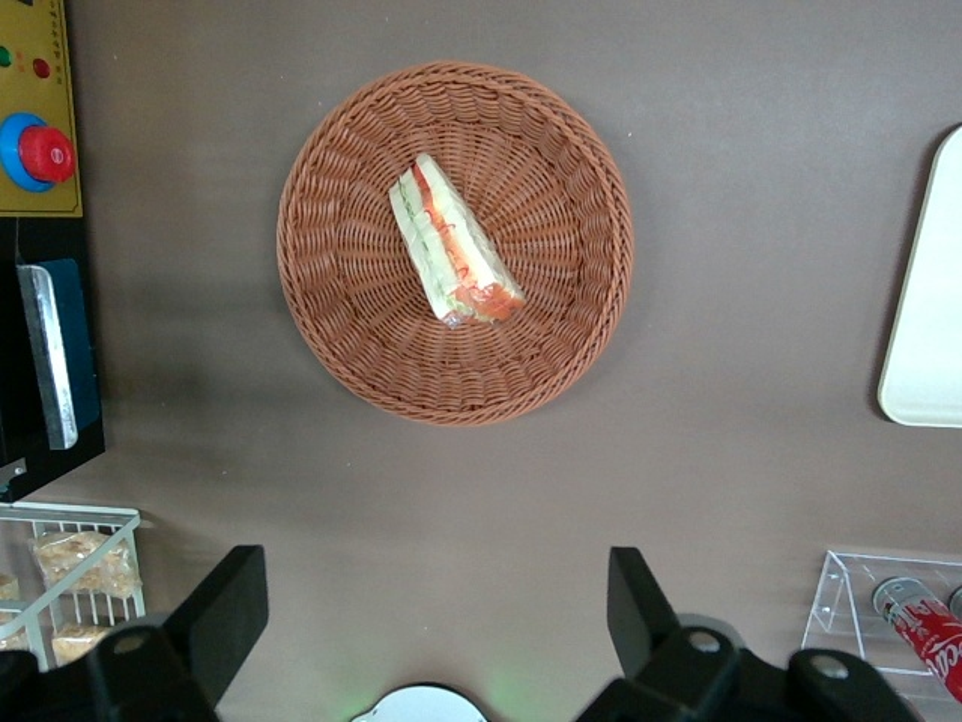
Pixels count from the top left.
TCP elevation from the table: 394 millimetres
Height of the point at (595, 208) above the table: 39 millimetres
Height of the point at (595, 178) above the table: 49 millimetres
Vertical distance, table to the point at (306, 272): 37 millimetres
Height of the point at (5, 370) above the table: 131 millimetres
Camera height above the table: 534 millimetres
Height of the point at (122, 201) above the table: 0 millimetres
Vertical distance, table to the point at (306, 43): 0 millimetres
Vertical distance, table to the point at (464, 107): 26 millimetres
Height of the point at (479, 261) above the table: 115 millimetres
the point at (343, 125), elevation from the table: 48 millimetres
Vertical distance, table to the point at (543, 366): 37 millimetres
